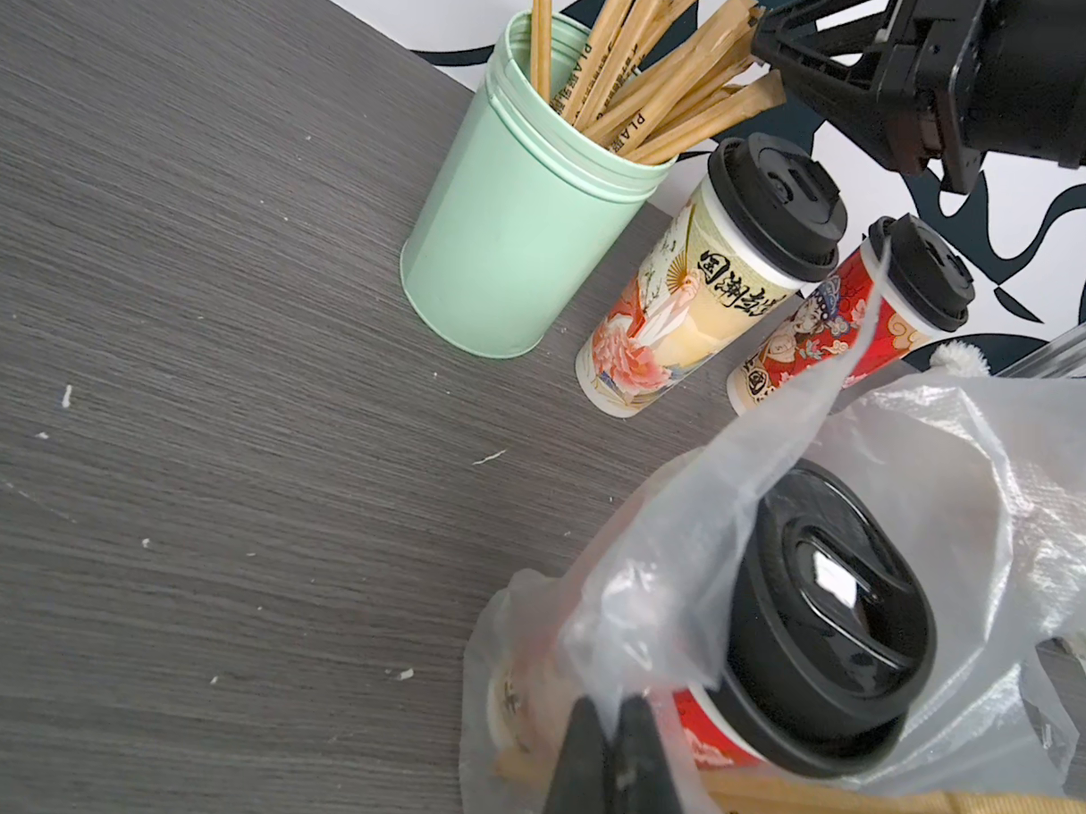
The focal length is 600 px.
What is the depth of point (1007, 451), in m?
0.18
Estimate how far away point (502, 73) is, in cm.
26.7
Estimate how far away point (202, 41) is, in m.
0.37
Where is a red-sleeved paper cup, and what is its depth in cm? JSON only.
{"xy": [926, 289], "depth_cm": 38.1}
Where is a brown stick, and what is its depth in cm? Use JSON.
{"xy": [544, 46], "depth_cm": 30.1}
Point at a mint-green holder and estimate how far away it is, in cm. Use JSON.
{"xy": [533, 203], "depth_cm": 29.0}
